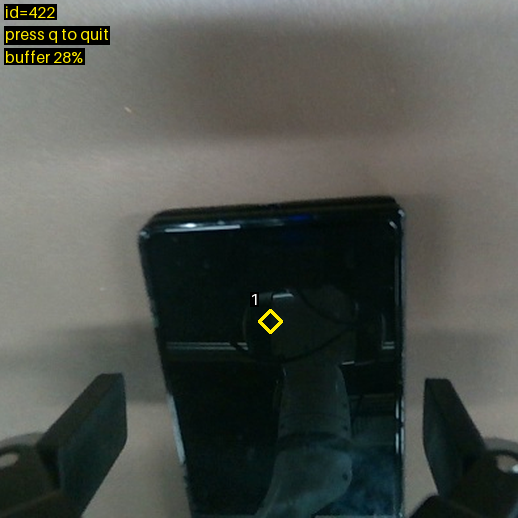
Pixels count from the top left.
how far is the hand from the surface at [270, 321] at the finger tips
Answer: 3.3 cm
